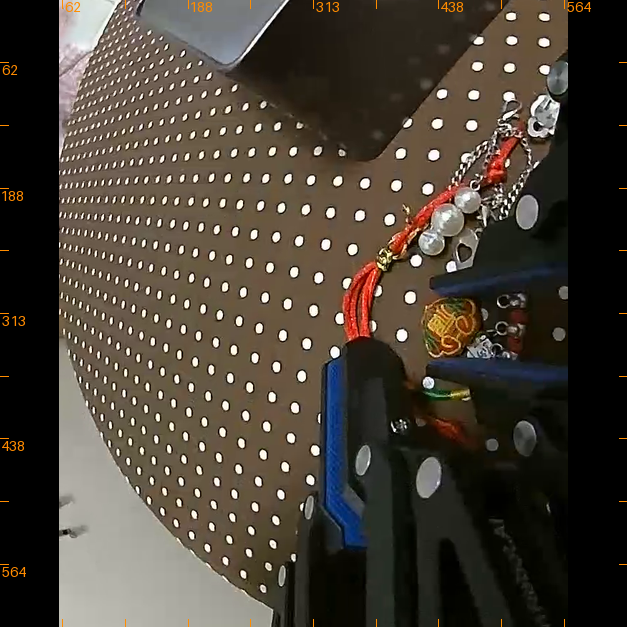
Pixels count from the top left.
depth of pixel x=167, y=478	8.0 inches
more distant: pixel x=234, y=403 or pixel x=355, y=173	pixel x=234, y=403
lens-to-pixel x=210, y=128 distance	7.9 inches
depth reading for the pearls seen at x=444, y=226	4.9 inches
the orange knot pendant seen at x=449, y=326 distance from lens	4.7 inches
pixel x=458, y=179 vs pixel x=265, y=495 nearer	pixel x=458, y=179
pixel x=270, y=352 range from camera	6.6 inches
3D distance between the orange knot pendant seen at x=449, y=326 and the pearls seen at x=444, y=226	1.2 inches
